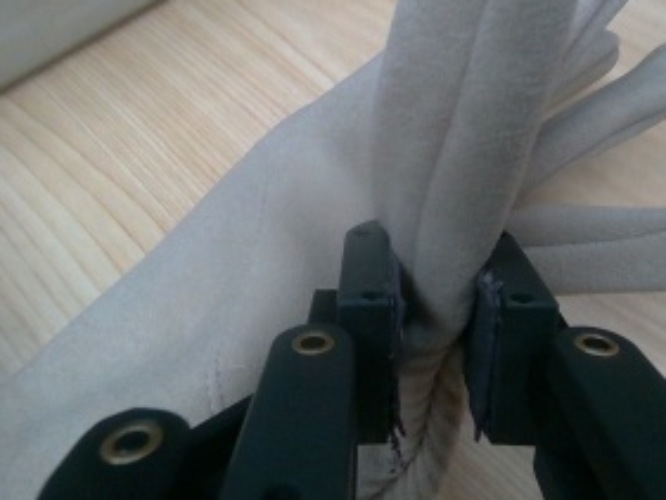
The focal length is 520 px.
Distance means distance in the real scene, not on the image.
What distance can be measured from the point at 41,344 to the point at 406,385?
4.58 inches

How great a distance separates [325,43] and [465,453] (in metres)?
0.164

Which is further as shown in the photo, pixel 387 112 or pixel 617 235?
pixel 617 235

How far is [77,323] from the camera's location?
0.504ft

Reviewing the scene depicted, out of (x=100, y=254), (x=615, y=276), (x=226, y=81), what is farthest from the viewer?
(x=226, y=81)

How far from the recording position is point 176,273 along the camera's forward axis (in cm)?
15.9

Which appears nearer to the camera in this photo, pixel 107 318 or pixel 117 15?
pixel 107 318

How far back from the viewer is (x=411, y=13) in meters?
0.073

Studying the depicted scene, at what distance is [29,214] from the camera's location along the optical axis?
184 mm

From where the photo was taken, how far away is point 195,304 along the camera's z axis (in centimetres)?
14.8

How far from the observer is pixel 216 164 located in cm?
18.5

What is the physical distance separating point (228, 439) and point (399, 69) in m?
0.058

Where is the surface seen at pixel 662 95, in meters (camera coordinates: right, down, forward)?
(0.071, -0.033, 0.104)

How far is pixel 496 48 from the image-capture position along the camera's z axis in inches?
2.64

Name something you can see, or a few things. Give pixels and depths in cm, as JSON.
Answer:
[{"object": "glove", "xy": [231, 268], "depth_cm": 15.1}]

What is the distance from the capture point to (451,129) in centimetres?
7.8

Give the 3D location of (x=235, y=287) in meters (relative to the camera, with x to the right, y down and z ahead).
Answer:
(-0.026, 0.010, 0.144)

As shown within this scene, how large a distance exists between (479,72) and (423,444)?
2.83 inches
